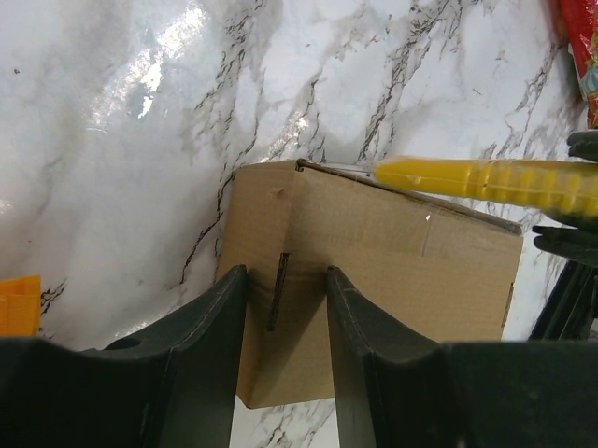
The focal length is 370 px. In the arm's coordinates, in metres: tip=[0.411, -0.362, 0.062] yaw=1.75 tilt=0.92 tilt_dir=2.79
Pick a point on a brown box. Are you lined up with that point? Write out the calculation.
Brown box: at (434, 261)
Going straight down, the gripper lands at: (285, 274)
Error right in the image ≈ 0.080 m
Error up in the image ≈ -0.002 m
Image right, in the arm's axes = (cos(yaw), sin(yaw)) = (cos(1.75), sin(1.75)) = (-0.178, 0.984)
Image up, in the arm's axes = (-sin(yaw), cos(yaw)) = (-0.984, -0.178)
Move = error right × image right + error up × image up = 0.080 × (-0.178, 0.984) + (-0.002) × (-0.984, -0.178) = (-0.012, 0.079) m
Goal = tip + move = (0.411, -0.362) + (-0.012, 0.079) = (0.399, -0.283) m
Distance to move = √((-0.012)² + 0.079²) = 0.080 m
Lined up (within 0.02 m)? 0.080 ≥ 0.02, so no
